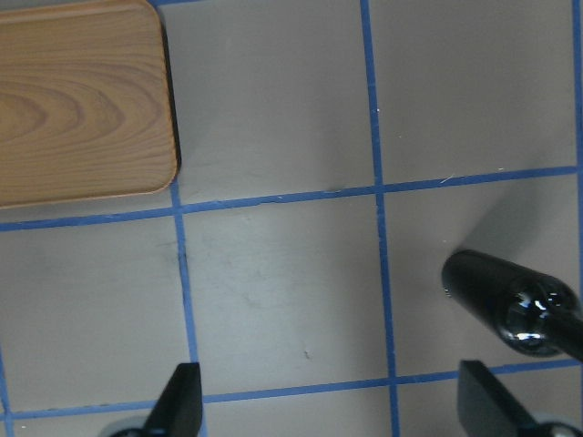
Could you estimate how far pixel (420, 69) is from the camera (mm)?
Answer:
Roughly 487 mm
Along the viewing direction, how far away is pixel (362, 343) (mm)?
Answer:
Roughly 518 mm
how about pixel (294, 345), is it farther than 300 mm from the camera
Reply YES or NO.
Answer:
YES
